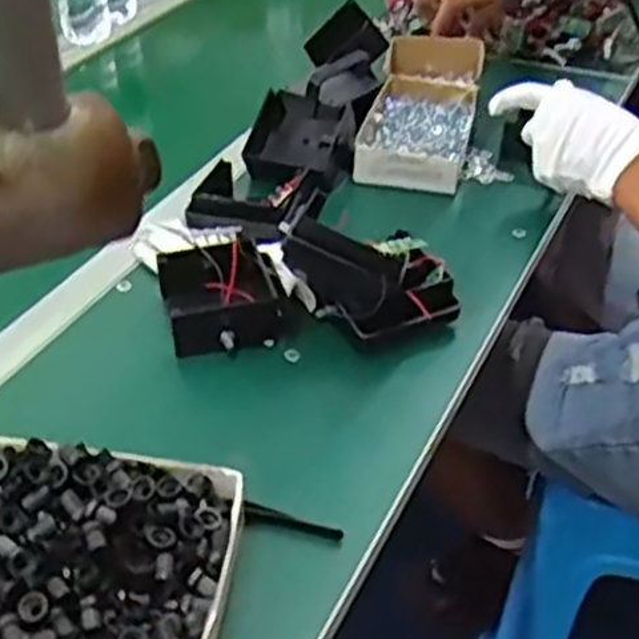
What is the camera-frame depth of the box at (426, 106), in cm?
99.6
